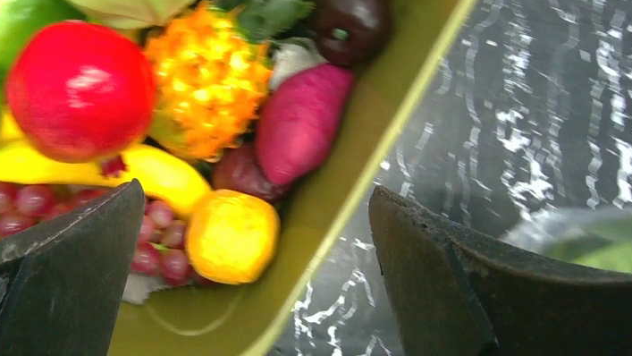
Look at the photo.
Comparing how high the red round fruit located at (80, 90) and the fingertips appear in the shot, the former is higher.
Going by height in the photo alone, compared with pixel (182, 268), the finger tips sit higher.
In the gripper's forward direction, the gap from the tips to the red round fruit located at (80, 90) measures 0.047 m.
